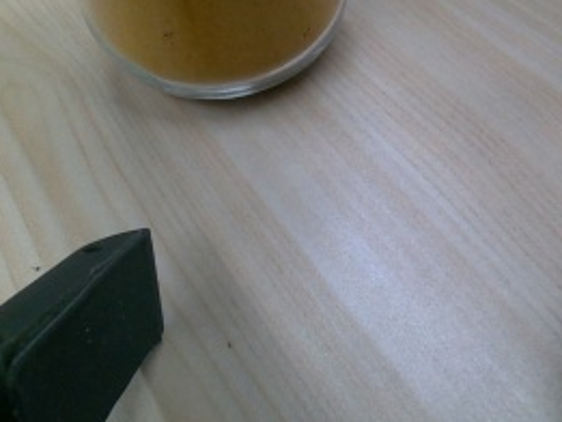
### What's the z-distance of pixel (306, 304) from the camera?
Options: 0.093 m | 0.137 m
0.093 m

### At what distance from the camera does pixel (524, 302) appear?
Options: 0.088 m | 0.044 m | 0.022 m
0.088 m

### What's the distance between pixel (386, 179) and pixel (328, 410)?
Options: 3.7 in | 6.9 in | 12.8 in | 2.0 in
2.0 in

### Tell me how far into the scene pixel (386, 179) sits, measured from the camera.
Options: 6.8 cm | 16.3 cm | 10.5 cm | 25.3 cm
10.5 cm

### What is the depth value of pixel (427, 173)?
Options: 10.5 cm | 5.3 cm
10.5 cm

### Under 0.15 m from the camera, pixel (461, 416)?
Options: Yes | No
Yes

